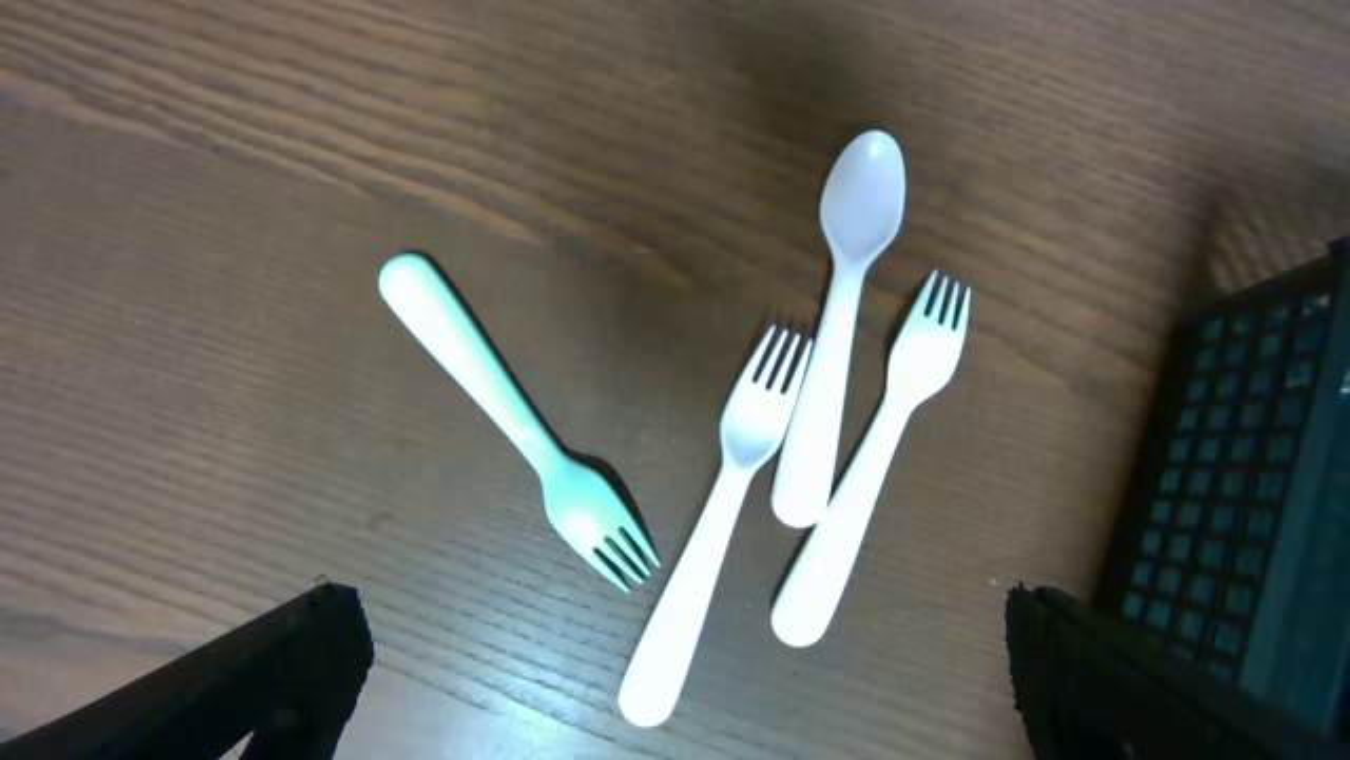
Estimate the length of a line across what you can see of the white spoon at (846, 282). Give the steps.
True size ≈ 15.8 cm
Edges: (798, 525), (876, 132)
Size in the image = √((876 − 798)² + (525 − 132)²) = 401 px
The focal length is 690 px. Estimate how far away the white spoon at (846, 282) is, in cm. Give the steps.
Depth = focal length × true size / size in the image = 690 × 15.8 / 401 = 27.2 cm
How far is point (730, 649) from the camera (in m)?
0.266
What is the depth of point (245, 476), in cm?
26.4
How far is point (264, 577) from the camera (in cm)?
26.1
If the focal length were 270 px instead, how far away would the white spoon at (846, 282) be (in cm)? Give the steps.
Depth = focal length × true size / size in the image = 270 × 15.8 / 401 = 10.6 cm
